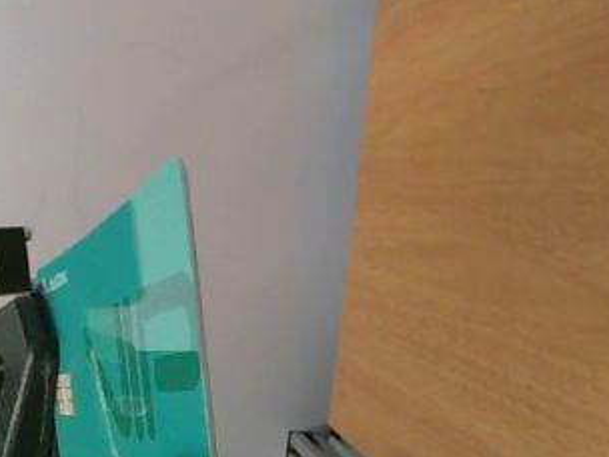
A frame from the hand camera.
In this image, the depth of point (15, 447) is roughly 15.3 cm.
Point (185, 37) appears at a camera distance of 65.8 cm.
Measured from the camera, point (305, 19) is 68.8 cm away.
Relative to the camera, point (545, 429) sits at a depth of 37.5 cm.
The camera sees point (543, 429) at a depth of 37.6 cm.
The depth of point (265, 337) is 69.8 cm.
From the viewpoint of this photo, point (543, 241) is 39.3 cm away.
